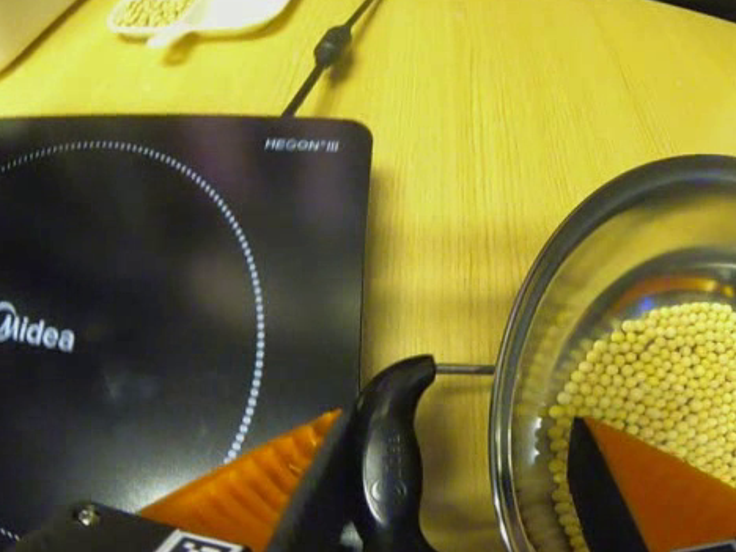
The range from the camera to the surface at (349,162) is 0.213 meters.
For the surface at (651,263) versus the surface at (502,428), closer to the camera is the surface at (502,428).
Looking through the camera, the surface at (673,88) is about 0.316 meters away.
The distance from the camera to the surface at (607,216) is 0.170 meters.
